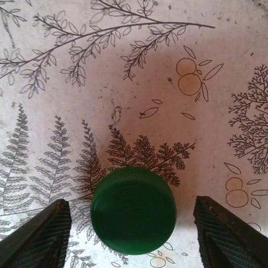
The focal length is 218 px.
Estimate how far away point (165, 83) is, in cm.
9.7
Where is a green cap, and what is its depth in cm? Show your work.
Pixel: (133, 210)
Edge pixels: (124, 167), (141, 254)
Span in the image = √((141 - 124)² + (254 - 167)²) = 89 px
Real span ≈ 3.9 cm
Distance from the camera = focal length · real span / span in the image = 218 · 3.9 / 89 = 9.6 cm
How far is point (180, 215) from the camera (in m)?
0.107
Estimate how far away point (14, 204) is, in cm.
10.9
